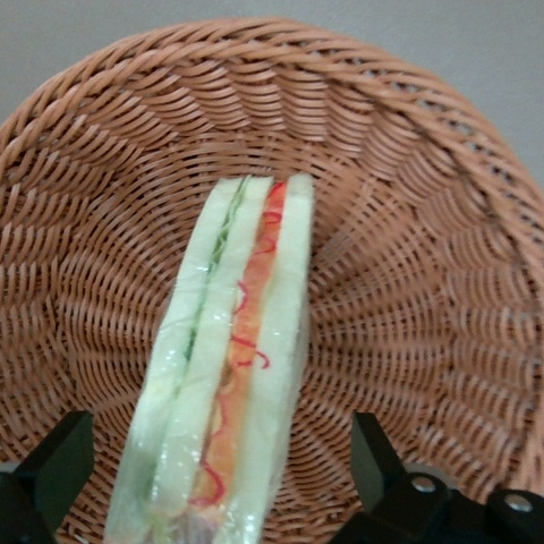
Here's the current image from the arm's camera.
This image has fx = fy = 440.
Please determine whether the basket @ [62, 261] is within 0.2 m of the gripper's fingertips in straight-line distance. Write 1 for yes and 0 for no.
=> 1
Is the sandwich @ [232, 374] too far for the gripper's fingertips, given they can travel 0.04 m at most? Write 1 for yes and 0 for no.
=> 0
